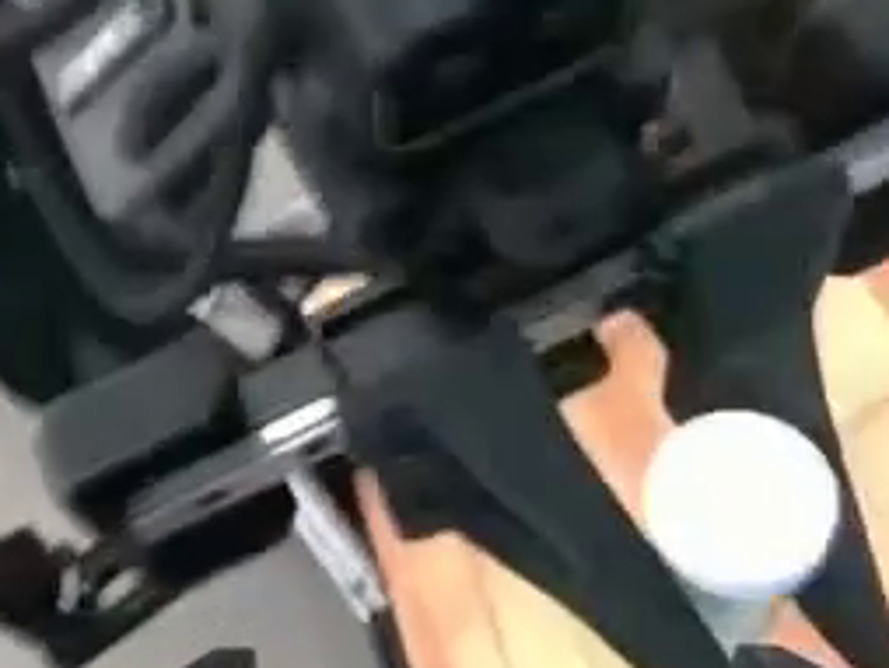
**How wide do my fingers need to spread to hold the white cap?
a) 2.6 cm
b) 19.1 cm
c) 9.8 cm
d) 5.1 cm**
a

